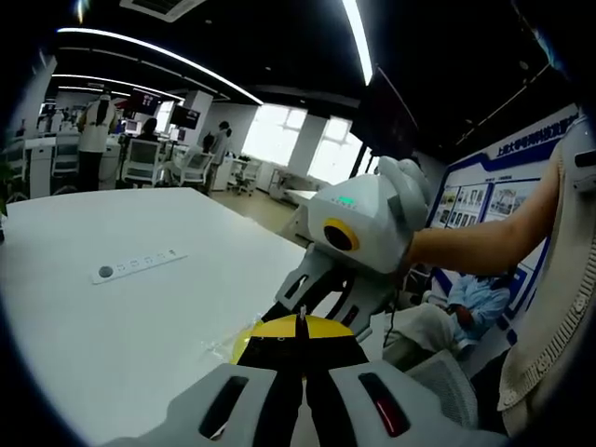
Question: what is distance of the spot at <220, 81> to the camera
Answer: 4125 mm.

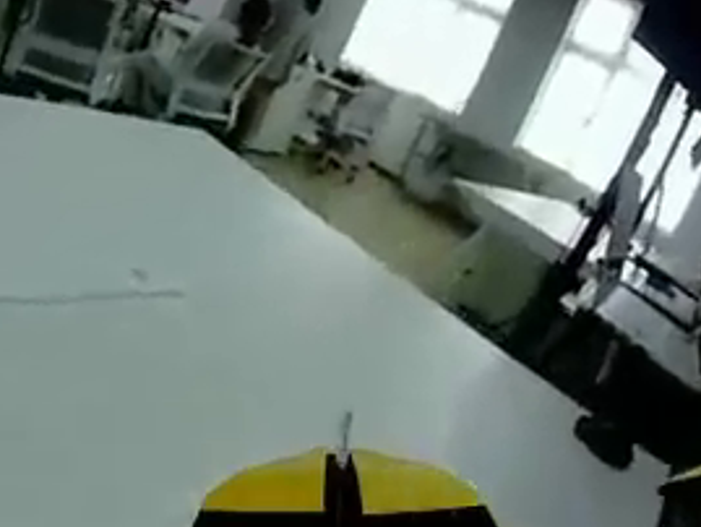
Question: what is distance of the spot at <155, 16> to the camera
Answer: 3411 mm.

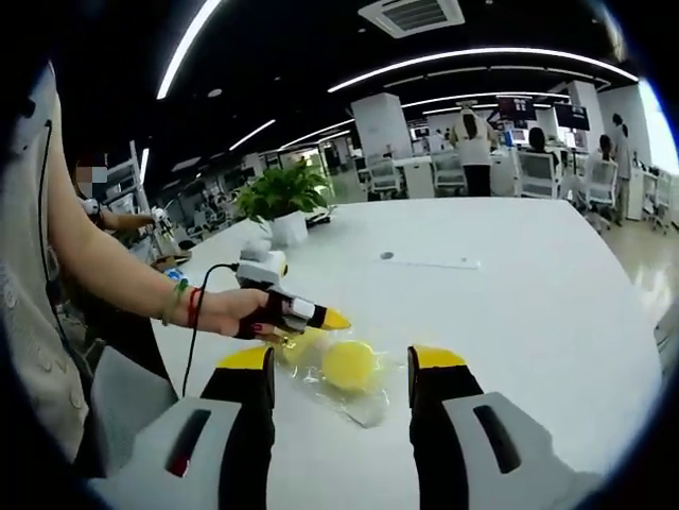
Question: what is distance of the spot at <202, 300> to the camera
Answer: 250 mm.

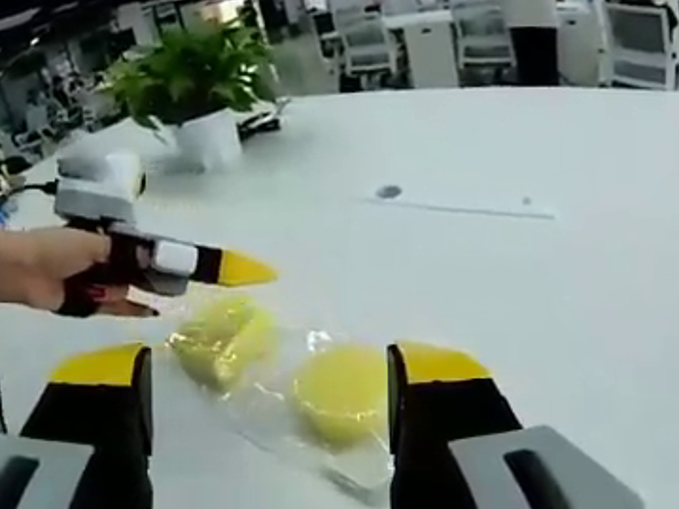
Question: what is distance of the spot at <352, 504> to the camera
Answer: 251 mm.

